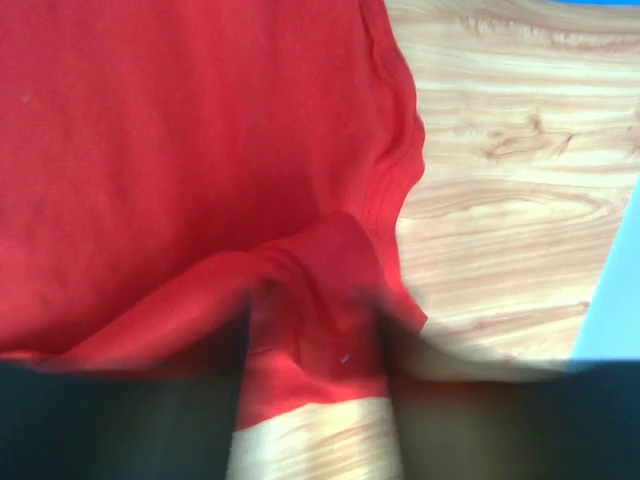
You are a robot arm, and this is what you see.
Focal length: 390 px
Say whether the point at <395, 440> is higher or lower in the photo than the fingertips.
lower
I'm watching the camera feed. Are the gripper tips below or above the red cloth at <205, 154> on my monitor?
below
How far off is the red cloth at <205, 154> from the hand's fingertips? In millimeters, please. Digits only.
114
